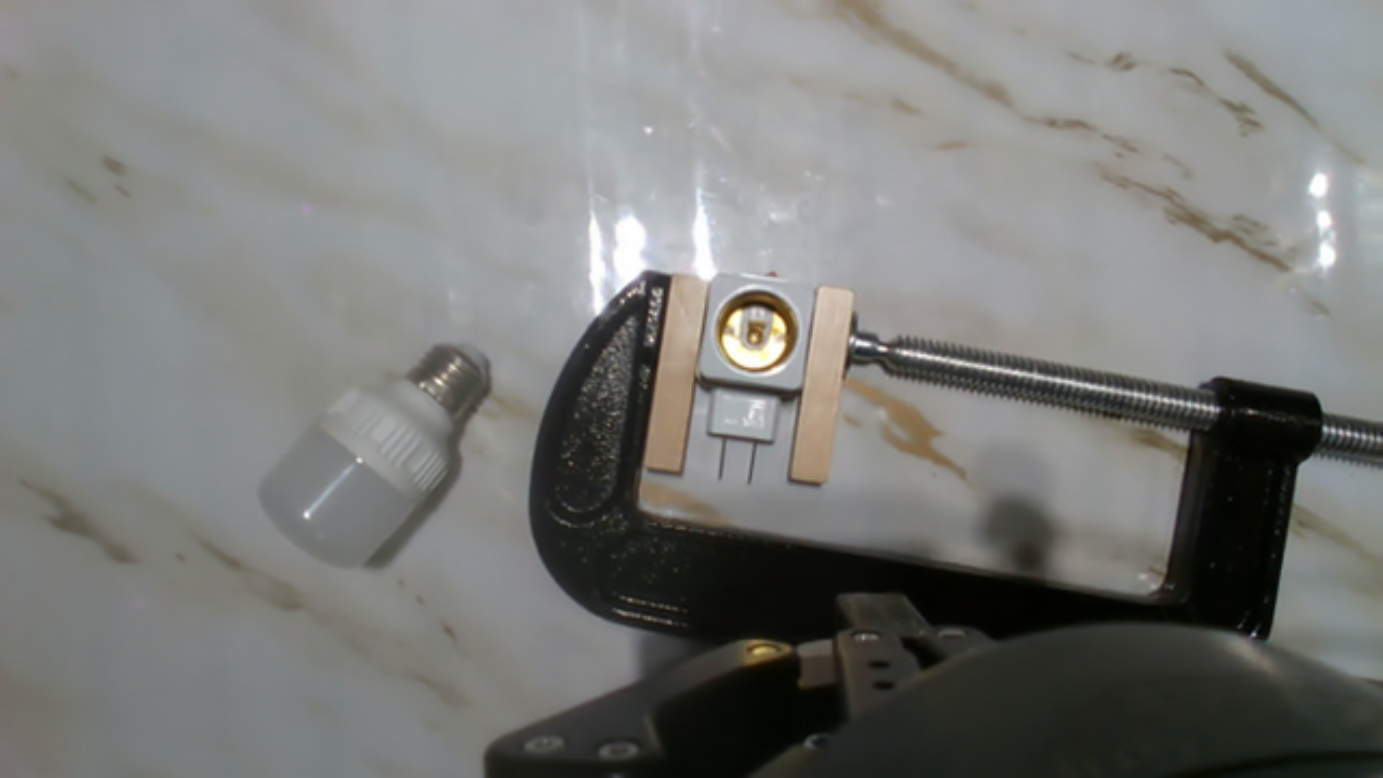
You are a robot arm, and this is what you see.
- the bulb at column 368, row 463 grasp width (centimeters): 5
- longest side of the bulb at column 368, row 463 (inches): 4
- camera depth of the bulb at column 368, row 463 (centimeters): 35
